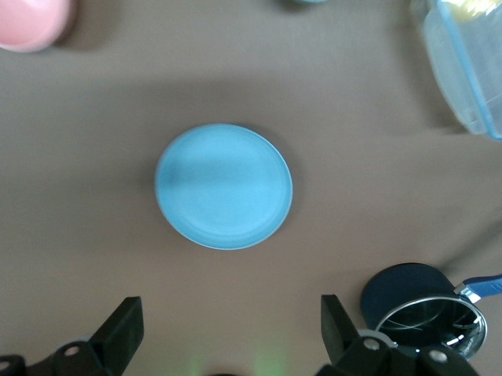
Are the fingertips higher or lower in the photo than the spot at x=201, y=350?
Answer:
Higher
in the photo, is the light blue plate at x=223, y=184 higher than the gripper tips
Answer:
Yes
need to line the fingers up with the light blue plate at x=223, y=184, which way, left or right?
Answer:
Left
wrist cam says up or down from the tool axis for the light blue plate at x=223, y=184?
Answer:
Up
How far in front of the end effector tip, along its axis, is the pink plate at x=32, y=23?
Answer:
24.8 cm
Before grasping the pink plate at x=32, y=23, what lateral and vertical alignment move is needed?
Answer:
26.4 cm left / 24.2 cm up
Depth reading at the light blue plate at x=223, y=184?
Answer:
46.6 cm
